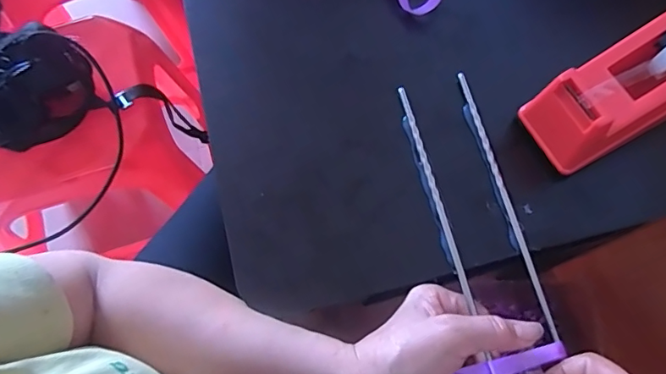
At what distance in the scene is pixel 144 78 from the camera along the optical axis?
0.761m

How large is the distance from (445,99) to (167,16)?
767 millimetres

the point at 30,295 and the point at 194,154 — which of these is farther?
the point at 194,154

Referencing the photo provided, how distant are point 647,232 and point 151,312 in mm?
686

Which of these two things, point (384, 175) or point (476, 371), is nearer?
point (476, 371)

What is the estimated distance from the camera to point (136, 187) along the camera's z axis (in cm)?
77.1

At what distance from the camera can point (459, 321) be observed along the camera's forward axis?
0.966 ft

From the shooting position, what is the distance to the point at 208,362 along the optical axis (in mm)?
316

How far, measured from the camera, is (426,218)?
1.168 feet

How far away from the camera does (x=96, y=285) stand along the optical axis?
33.0 cm

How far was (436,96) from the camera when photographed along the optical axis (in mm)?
387

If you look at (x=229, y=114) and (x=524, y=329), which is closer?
(x=524, y=329)

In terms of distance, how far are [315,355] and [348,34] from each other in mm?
258

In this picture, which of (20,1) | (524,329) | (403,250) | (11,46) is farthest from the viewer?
(20,1)

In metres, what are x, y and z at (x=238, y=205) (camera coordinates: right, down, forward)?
(-0.069, 0.013, 0.369)

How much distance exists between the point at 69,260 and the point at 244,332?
0.126 m

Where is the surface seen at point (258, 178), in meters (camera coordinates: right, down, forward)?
(-0.054, -0.006, 0.371)

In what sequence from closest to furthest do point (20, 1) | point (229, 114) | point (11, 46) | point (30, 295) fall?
point (30, 295)
point (229, 114)
point (11, 46)
point (20, 1)

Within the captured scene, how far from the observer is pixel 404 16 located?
0.419 m

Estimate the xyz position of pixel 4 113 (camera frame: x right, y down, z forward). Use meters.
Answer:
(-0.447, -0.100, 0.703)

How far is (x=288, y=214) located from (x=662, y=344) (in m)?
0.697

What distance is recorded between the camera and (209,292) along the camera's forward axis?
13.63 inches

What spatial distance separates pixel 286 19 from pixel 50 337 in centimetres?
29.5
